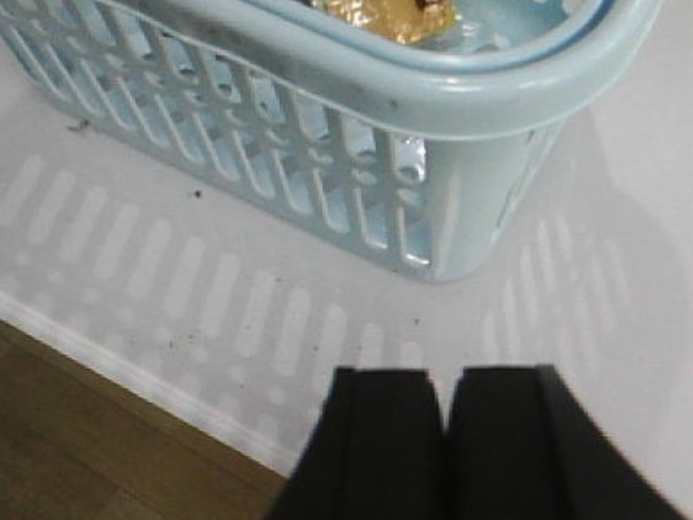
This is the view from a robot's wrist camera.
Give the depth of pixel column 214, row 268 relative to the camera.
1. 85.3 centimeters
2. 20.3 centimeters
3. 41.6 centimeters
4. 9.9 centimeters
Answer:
3. 41.6 centimeters
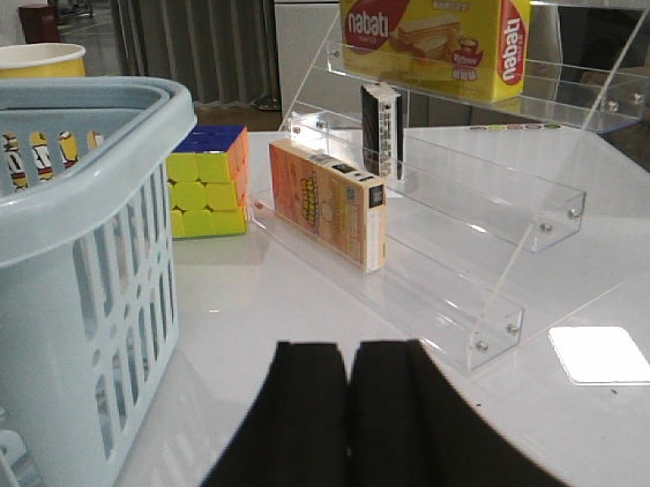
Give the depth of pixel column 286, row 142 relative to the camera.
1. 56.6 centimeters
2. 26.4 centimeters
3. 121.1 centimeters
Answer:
1. 56.6 centimeters
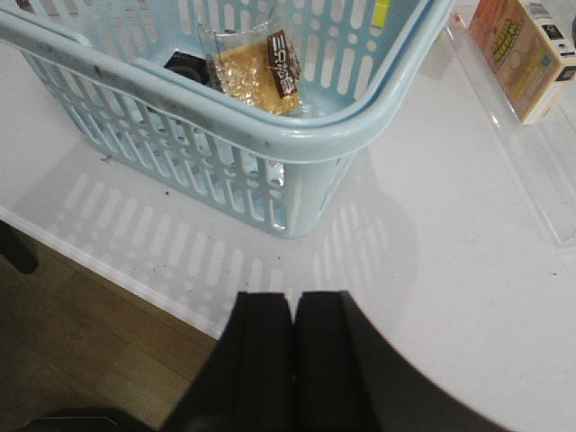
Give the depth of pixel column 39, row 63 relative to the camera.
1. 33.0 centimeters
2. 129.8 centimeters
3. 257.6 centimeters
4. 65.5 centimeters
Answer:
1. 33.0 centimeters
